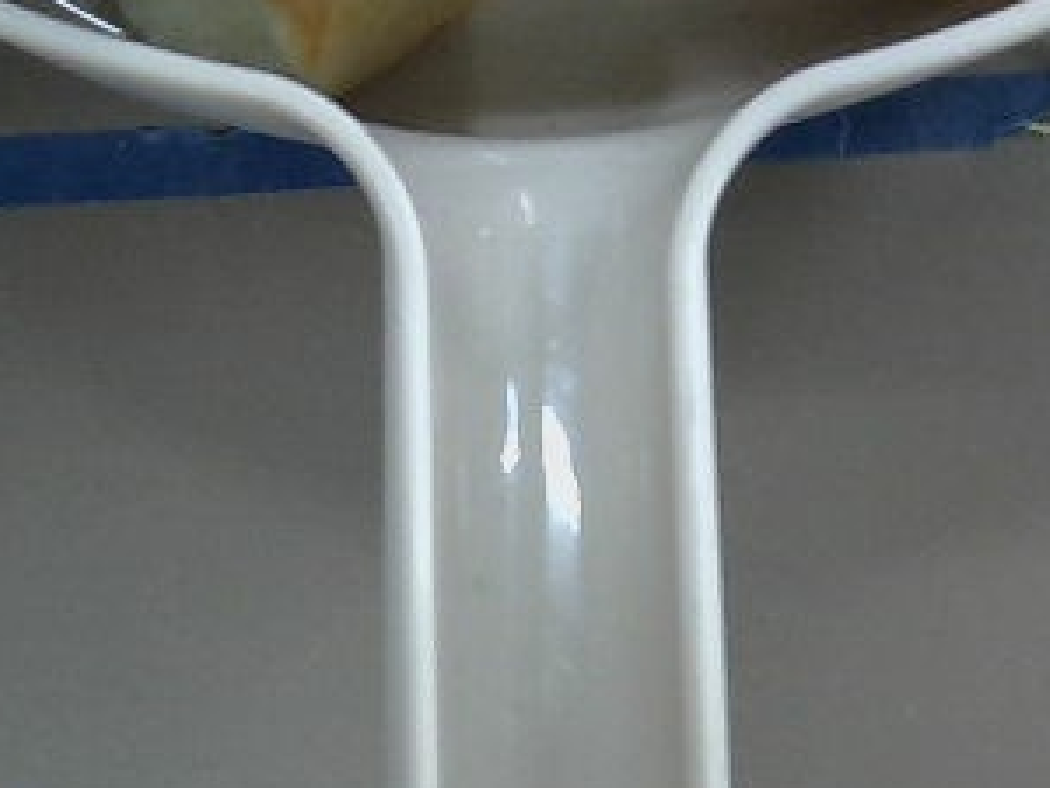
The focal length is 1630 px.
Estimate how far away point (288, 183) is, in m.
0.233
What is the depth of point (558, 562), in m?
0.147
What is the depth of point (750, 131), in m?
0.150
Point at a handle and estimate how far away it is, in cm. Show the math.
Position in the image: (551, 492)
Endpoints: (393, 737), (722, 733)
Size in the image = sqrt((722 - 393)^2 + (737 - 733)^2) = 329 px
Actual size ≈ 2.9 cm
Distance = focal length * actual size / size in the image = 1630 * 2.9 / 329 = 14.4 cm
